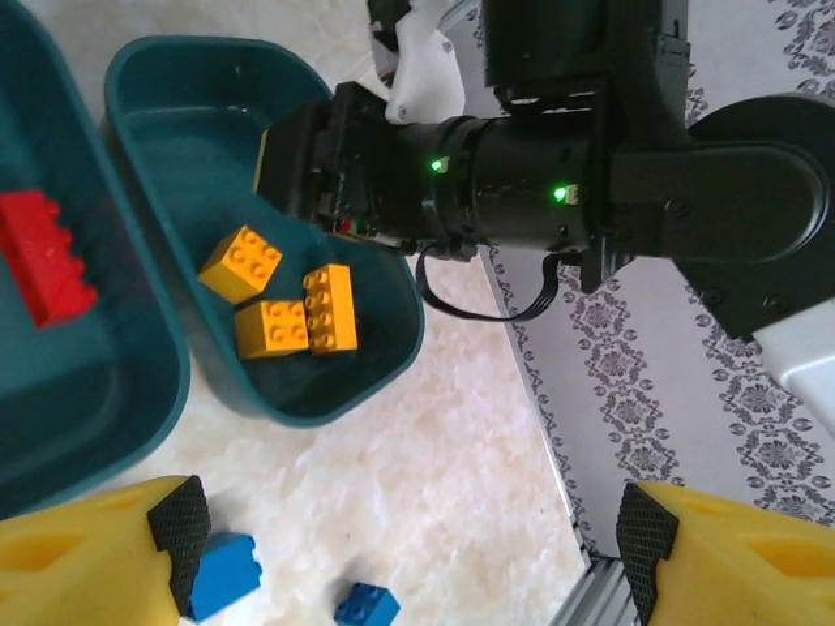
Putting the yellow lego located at [242, 264] and the small blue lego located at [369, 605] in a lunchbox without changing their sideways order in the image, on which side does the small blue lego located at [369, 605] end up: right or left? Right
Which side of the red lego located at [47, 273], left or right in the camera view, faces away from the yellow lego located at [242, 264]? Left
For the slowest grab of the teal bin located at [94, 387], should the gripper parked at the right or left edge of the picture be used? Right
Hand placement for shoving the red lego located at [47, 273] toward the gripper: left or right side of it, from the camera's view? Left
